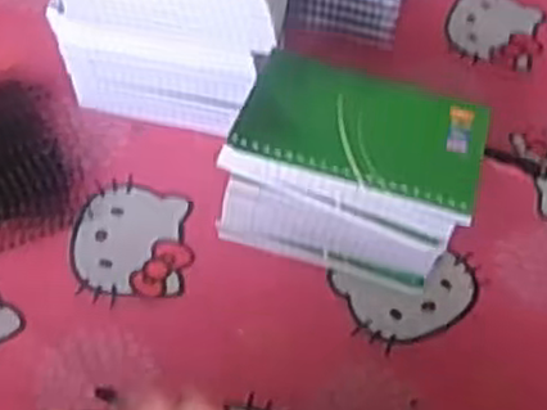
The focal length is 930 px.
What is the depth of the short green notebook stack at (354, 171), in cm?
55.6
